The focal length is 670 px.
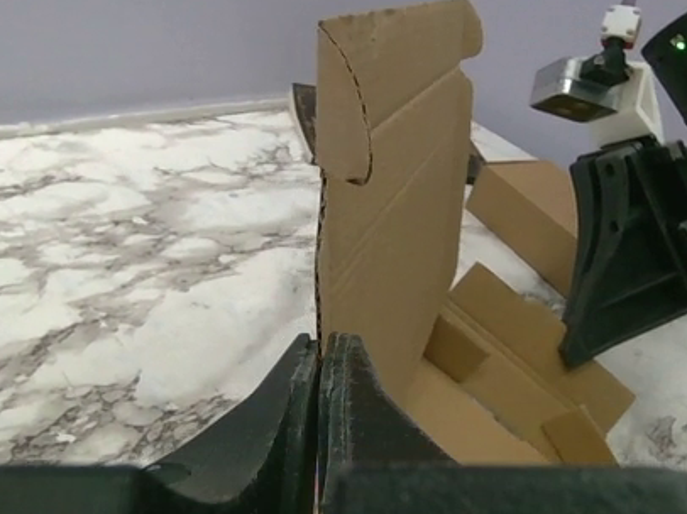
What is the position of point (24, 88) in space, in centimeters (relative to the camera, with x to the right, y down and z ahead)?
(-27.5, -14.5, 57.7)

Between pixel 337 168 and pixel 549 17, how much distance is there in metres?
0.767

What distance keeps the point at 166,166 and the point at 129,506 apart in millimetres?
566

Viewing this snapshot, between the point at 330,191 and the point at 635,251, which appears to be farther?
the point at 635,251

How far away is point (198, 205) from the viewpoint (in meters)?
0.534

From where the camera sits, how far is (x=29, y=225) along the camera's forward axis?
0.459 meters

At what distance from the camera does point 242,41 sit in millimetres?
707

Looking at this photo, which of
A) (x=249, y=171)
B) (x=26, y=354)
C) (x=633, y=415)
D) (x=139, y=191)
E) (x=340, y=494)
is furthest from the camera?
(x=249, y=171)

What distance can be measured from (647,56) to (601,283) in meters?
0.158

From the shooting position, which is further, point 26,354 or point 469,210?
point 469,210

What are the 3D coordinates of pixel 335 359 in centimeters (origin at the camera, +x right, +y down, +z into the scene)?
(-0.1, 1.9, 12.4)

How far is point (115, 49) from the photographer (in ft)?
2.020

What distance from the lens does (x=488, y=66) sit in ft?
2.918

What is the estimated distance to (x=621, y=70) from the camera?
0.367 m

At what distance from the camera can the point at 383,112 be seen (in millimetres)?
162

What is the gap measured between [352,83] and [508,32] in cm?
78.5

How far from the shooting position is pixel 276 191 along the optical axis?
58.4cm
